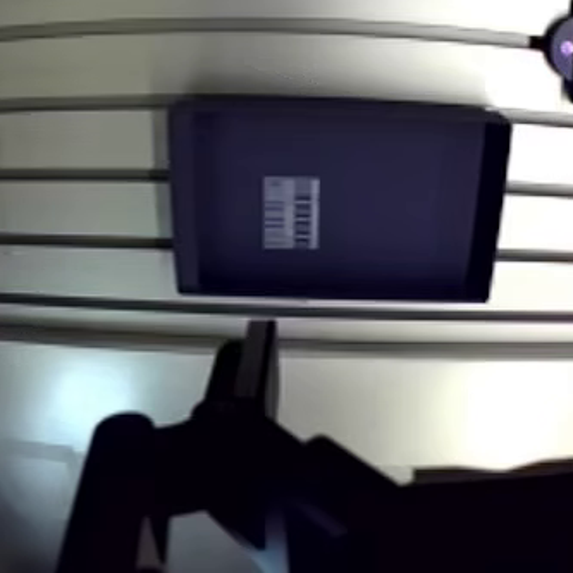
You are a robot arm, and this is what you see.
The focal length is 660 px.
Measure the width of the white barcode label from the image.

Roughly 3.6 cm

How far does the white barcode label lie from the point of view of this shot?

Roughly 42.9 cm

